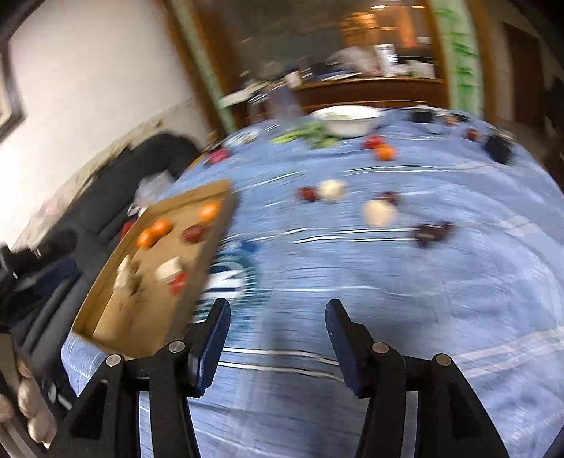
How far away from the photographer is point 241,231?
305 millimetres

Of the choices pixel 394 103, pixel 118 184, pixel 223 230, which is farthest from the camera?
pixel 118 184

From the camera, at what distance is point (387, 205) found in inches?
9.09

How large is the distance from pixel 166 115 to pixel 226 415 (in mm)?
1775

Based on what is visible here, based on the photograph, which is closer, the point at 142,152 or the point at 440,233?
the point at 440,233

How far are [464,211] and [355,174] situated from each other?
17.8 centimetres

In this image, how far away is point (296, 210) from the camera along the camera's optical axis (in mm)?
306

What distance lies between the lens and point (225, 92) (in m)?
1.185

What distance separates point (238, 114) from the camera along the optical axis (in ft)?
4.151

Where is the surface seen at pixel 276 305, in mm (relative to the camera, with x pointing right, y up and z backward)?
(-5, -71, -201)

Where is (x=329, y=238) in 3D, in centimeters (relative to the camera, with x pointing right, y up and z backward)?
(5.3, -1.0, -24.7)

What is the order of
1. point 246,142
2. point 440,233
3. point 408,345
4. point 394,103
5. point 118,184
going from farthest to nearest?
point 118,184
point 394,103
point 246,142
point 440,233
point 408,345

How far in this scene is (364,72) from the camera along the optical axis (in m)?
0.780

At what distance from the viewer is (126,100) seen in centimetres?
106.6

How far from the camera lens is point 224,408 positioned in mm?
131

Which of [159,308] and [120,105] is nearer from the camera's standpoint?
[159,308]

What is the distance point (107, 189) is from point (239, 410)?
4.158ft

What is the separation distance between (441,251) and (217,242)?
270 mm

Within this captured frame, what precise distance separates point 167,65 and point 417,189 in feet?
6.257

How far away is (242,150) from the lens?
0.580 meters

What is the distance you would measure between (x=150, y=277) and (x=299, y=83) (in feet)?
3.694

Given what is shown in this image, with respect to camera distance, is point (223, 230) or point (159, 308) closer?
point (159, 308)

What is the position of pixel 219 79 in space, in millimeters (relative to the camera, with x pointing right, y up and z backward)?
(-375, 930, -1129)
